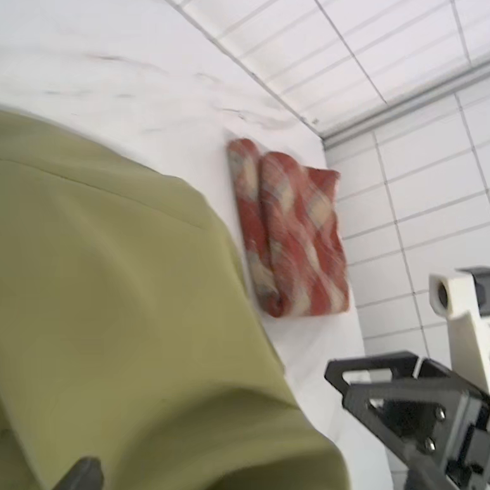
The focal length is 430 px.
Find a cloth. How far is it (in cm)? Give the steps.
Position in the image: (283, 193)
Edge pixels: (282, 153), (296, 315)
Span in pixels = sqrt((296 - 282)**2 + (315 - 153)**2) = 163 px
Actual span ~ 20.5 cm
Depth = focal length * actual span / span in pixels = 430 * 20.5 / 163 = 54.1 cm
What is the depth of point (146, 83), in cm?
45.2
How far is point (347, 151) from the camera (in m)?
0.91
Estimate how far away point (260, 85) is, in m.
0.73
